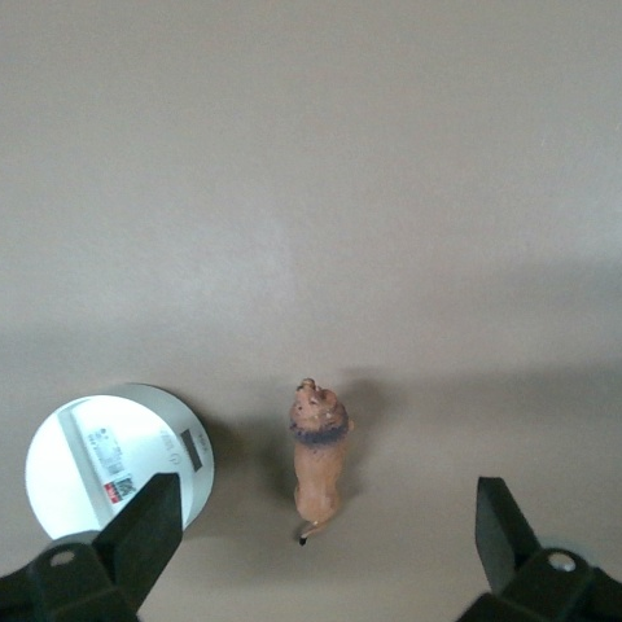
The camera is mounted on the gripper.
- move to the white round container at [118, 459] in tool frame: left 5.9 inches, down 1.8 inches, forward 6.2 inches
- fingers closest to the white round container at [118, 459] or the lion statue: the lion statue
